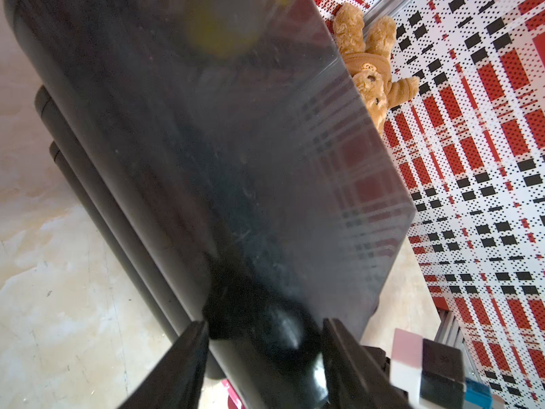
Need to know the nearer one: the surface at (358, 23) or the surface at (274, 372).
the surface at (274, 372)

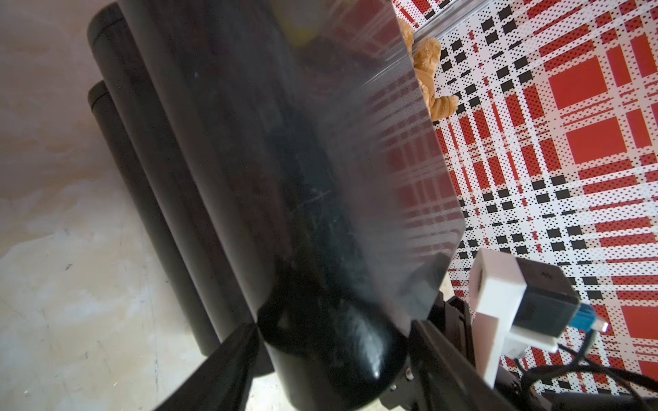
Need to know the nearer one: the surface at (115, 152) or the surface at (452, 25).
the surface at (115, 152)

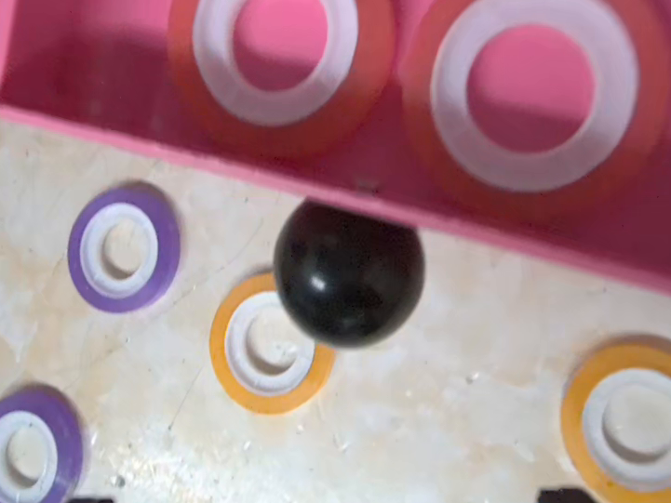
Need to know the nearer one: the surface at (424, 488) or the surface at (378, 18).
the surface at (378, 18)

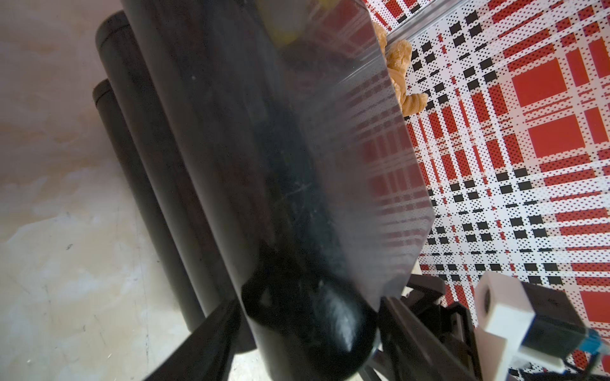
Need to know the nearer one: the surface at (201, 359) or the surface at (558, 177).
the surface at (201, 359)

